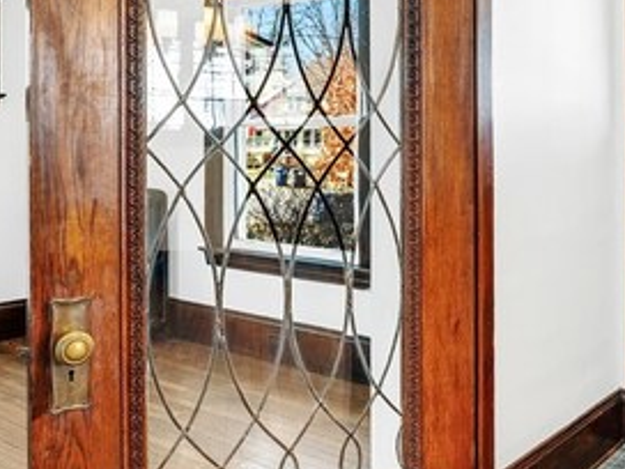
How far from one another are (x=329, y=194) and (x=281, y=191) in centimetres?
12

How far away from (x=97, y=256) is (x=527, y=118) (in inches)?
57.3

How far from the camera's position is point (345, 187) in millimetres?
1694

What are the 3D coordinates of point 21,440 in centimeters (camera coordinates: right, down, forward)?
(-129, 92, 389)

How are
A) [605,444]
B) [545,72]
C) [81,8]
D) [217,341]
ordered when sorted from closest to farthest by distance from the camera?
[81,8] < [217,341] < [545,72] < [605,444]

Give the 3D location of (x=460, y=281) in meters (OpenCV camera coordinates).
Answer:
(0.36, 0.11, 1.74)

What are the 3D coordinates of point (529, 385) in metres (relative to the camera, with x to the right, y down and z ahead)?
(0.73, 0.50, 2.41)

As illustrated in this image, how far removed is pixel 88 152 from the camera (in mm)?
1324

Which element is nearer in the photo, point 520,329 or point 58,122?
point 58,122

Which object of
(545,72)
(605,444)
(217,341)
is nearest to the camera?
(217,341)

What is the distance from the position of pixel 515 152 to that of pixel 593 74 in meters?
0.69

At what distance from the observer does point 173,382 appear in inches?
60.7

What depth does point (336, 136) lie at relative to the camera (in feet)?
5.45

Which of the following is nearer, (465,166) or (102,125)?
(102,125)

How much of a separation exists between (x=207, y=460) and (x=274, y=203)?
1.72 feet

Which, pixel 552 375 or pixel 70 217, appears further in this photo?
pixel 552 375

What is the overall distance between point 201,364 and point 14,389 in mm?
3357

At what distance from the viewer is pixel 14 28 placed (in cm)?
555

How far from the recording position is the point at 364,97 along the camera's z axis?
167cm

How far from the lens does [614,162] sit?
2821 mm

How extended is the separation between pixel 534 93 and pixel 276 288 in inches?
46.4

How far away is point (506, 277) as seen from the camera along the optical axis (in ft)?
7.44

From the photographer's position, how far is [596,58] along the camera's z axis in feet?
8.68
